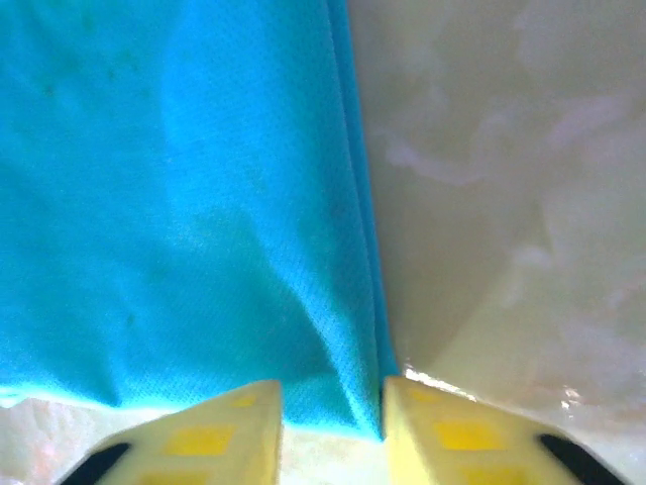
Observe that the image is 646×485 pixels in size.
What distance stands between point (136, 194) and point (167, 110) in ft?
0.090

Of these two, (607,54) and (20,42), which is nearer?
(607,54)

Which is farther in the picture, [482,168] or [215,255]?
[215,255]

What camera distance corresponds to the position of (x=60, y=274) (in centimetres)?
13.5

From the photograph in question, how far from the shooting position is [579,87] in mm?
72

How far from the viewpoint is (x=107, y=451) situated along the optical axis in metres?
0.062

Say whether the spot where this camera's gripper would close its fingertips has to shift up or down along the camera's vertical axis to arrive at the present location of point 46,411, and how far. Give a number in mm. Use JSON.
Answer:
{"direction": "down", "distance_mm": 47}

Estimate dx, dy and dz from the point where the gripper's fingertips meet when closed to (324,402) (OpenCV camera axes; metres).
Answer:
(-0.002, 0.005, 0.009)

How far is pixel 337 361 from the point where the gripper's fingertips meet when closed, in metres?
0.008

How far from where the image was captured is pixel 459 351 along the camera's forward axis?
0.095 metres

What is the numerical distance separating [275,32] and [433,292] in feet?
0.222

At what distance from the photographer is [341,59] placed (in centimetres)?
8.6

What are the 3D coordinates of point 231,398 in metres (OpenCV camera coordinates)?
(-0.019, 0.032, 0.080)

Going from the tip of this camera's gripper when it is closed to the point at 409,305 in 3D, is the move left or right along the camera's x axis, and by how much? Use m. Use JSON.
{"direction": "right", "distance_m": 0.019}

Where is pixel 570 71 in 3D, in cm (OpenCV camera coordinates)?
(4.5, -3.2, 7.2)

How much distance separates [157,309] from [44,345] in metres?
0.055

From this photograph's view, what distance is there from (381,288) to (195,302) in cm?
5.3

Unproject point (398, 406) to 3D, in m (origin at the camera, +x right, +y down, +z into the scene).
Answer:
(0.014, 0.032, 0.076)

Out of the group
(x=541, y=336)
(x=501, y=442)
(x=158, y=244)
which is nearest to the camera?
(x=501, y=442)

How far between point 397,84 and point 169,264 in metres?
0.079

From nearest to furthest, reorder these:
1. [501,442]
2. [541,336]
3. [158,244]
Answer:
[501,442] < [541,336] < [158,244]

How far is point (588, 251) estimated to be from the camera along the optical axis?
0.078m

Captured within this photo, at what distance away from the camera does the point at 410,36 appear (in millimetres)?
81

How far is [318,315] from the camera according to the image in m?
0.093

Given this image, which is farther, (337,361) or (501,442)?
(337,361)

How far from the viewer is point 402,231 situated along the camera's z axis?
0.306 ft

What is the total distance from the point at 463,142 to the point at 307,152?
1.31 inches
